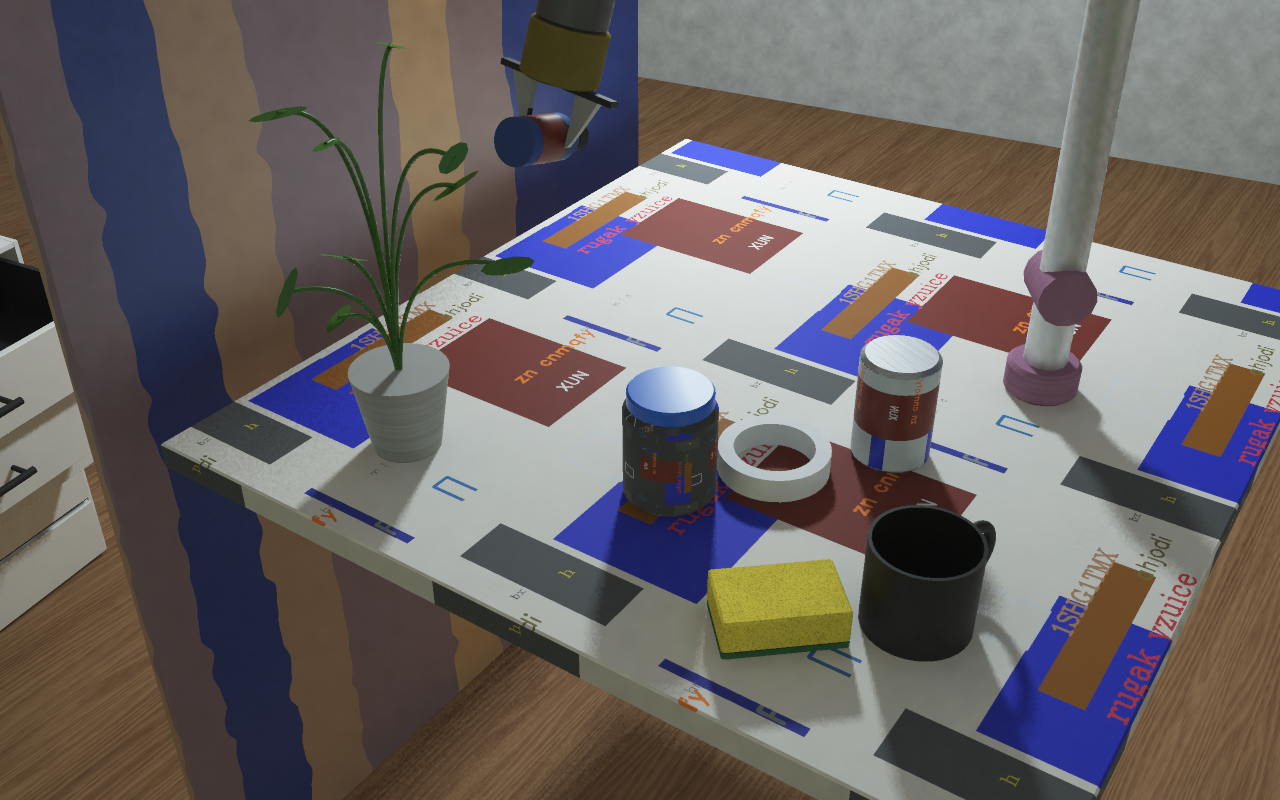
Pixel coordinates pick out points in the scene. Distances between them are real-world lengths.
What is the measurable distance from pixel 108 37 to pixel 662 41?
10.680 feet

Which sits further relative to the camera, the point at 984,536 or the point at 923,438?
the point at 923,438

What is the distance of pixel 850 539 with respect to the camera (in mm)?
1131

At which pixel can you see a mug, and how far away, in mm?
(918,602), 975 mm

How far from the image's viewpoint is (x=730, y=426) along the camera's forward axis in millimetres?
1233

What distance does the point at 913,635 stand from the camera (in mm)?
994

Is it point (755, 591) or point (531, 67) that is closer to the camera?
point (755, 591)

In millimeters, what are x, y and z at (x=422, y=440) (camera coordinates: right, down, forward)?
(-203, 38, 1214)

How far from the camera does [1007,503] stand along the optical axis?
1.173 metres

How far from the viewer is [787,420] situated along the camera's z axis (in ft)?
4.073

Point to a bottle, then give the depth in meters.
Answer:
[535,139], 1.143 meters

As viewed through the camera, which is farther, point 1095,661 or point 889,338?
point 889,338

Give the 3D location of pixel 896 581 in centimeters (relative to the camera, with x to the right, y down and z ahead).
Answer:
(19.2, 13.6, 97.5)

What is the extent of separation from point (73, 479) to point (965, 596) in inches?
67.13

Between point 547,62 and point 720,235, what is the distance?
0.539m

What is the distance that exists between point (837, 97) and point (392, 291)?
3171 mm

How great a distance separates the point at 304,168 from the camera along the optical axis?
1420 millimetres

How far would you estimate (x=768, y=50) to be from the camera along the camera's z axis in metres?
4.116

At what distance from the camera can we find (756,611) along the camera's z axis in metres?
1.000
